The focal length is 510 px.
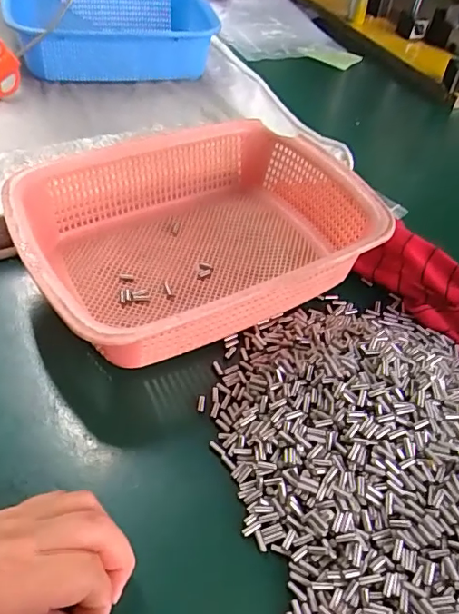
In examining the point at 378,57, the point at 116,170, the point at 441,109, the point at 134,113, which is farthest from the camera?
the point at 378,57

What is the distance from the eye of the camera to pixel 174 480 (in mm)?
349

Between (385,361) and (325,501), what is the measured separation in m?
0.121

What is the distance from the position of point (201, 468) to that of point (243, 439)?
35 millimetres

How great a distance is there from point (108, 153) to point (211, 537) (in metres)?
0.338

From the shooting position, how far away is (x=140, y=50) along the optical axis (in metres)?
0.729

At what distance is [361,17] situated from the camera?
3.158ft

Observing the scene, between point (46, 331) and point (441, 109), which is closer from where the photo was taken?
point (46, 331)

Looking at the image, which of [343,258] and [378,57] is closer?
[343,258]

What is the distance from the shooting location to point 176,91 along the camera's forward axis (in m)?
0.739

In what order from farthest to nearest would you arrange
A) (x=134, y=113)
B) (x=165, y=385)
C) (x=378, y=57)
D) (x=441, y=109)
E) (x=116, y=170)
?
(x=378, y=57) > (x=441, y=109) > (x=134, y=113) > (x=116, y=170) > (x=165, y=385)

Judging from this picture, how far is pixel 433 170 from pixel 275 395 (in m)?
0.694

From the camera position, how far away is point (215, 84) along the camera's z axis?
2.519 feet

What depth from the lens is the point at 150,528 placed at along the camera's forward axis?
32.6cm

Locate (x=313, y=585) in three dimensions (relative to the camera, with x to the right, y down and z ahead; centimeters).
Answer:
(5.0, 16.6, 30.0)

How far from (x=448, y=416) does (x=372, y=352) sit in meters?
0.073

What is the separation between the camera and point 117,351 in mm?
382

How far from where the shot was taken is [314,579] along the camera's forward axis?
302mm

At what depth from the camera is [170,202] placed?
537 mm

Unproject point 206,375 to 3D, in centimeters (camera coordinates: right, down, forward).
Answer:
(-1.8, 5.4, 40.2)

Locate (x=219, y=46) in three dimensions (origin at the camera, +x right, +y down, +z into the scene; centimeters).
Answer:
(-1.7, -42.1, 84.5)

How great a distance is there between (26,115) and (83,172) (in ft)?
0.834
